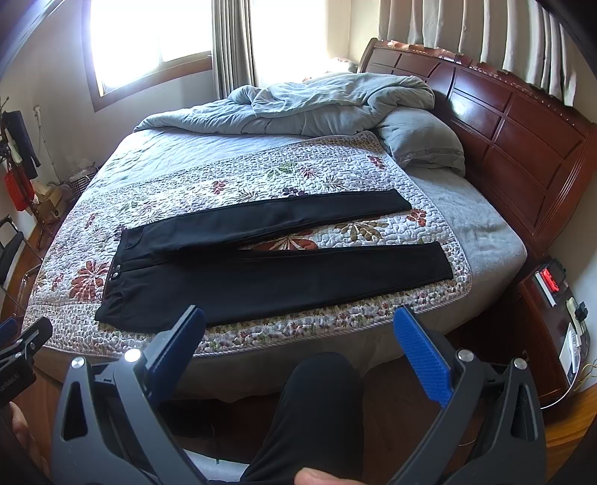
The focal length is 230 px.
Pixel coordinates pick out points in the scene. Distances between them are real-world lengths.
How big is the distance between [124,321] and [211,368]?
241 mm

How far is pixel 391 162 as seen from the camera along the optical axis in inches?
31.47

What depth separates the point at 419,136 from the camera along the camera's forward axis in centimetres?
74.2

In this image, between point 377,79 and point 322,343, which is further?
point 377,79

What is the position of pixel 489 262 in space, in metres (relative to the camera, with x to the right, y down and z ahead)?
(0.549, 0.052, 0.496)

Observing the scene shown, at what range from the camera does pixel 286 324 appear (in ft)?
1.382

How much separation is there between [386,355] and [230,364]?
0.398 metres

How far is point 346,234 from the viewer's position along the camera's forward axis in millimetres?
562

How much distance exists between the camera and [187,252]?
0.534 m

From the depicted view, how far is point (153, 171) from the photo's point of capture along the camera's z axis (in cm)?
90.9

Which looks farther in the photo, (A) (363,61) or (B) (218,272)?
(A) (363,61)

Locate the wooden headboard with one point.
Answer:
[522,149]

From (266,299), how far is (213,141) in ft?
3.292

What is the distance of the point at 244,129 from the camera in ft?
3.545

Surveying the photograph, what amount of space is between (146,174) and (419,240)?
1.163m

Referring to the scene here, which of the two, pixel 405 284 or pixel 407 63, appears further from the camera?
pixel 407 63

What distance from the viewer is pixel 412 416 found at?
0.639 metres

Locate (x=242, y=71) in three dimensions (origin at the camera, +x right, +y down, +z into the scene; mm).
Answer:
(-511, -1525, 1542)
